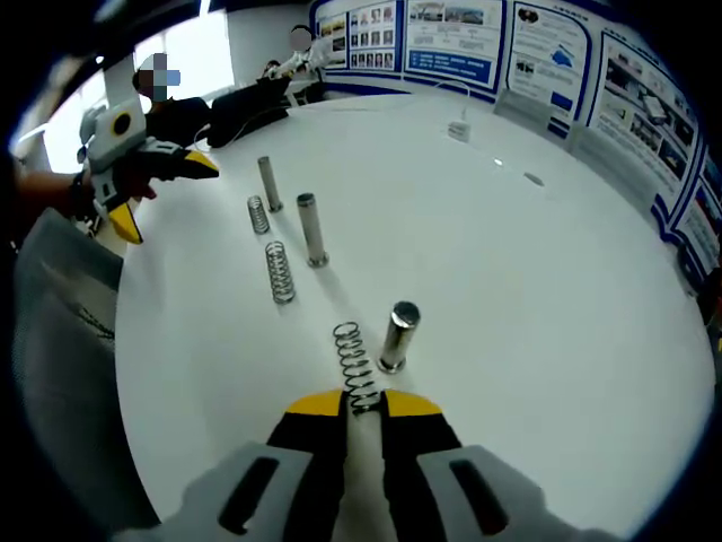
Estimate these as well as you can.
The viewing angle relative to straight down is 40°.
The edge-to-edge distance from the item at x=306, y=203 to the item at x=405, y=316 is 8.3 cm.
